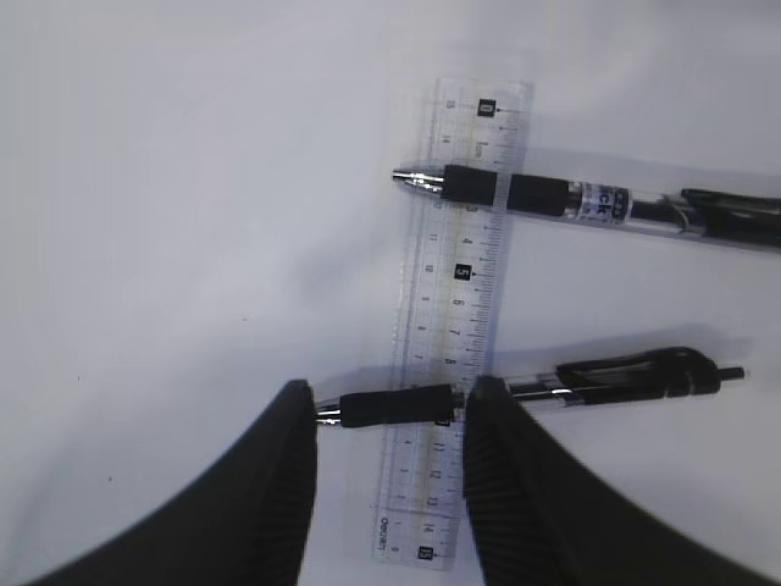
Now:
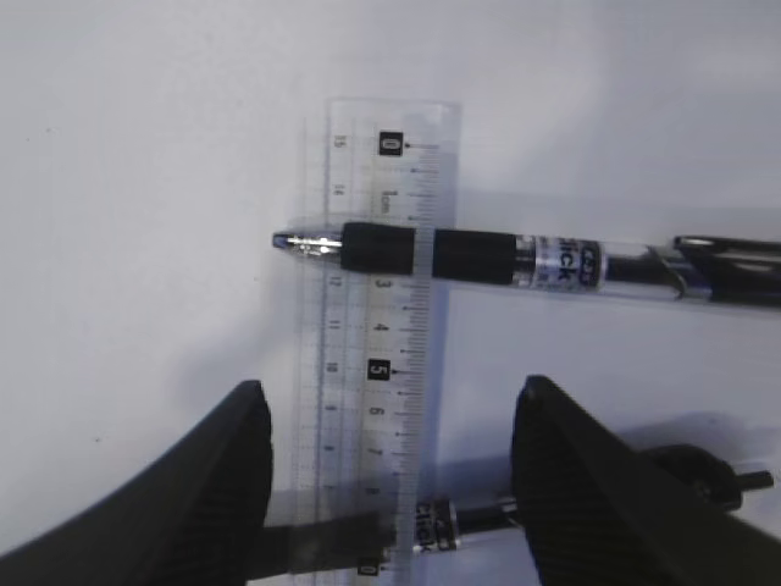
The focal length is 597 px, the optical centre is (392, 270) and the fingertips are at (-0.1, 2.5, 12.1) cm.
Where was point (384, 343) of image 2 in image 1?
[468, 252]
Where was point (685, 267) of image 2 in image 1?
[689, 210]
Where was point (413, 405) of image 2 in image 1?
[485, 300]
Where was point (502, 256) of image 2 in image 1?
[558, 195]
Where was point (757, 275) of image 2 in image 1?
[743, 220]
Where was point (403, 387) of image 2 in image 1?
[479, 286]
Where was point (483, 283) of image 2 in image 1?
[543, 214]
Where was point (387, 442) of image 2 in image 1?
[464, 326]
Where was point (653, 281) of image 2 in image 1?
[664, 219]
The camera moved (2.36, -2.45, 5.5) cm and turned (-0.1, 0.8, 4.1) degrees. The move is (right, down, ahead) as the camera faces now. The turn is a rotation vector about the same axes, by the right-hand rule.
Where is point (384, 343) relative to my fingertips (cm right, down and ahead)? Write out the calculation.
Match in image 1: (468, 252)
Lens distortion: small
With the camera's turn undone = (468, 252) rotated by (0.1, -0.8, -4.1) degrees = (458, 246)
Parallax in y = 246 − 343 = -97 px
Pixels from centre = 246 − 270 = -24 px
Depth = (focal length × move down − pixels from centre × move ahead) ÷ parallax = (597 × (-2.45) − (-24) × 5.5) ÷ (-97) = (-1462.65 − (-132)) ÷ (-97) = -1330.65 ÷ (-97) = 13.7 cm
Right of the camera = (x − centre x) × depth ÷ focal length = (384 − 392) × 13.7 ÷ 597 = -0.2 cm
Down from the camera = (y − centre y) × depth ÷ focal length = (343 − 270) × 13.7 ÷ 597 = 1.7 cm
From the fingertips = (right, down, depth) − fingertips = (-0.2, 1.7, 13.7) − (-0.1, 2.5, 12.1) = (-0.1, -0.8, 1.6) cm
Would closing now pinch that exact spot? no
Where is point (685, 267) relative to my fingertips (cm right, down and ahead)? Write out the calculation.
Match in image 1: (689, 210)
Lens distortion: small
With the camera's turn undone = (689, 210) rotated by (0.1, -0.8, -4.1) degrees = (674, 189)
Parallax in y = 189 − 267 = -78 px
Pixels from centre = 189 − 270 = -81 px
Depth = (focal length × move down − pixels from centre × move ahead) ÷ parallax = (597 × (-2.45) − (-81) × 5.5) ÷ (-78) = (-1462.65 − (-445.5)) ÷ (-78) = -1017.15 ÷ (-78) = 13.0 cm
Right of the camera = (x − centre x) × depth ÷ focal length = (685 − 392) × 13.0 ÷ 597 = 6.4 cm
Down from the camera = (y − centre y) × depth ÷ focal length = (267 − 270) × 13.0 ÷ 597 = -0.1 cm
From the fingertips = (right, down, depth) − fingertips = (6.4, -0.1, 13.0) − (-0.1, 2.5, 12.1) = (6.5, -2.6, 0.9) cm
Would closing now pinch that exact spot? no
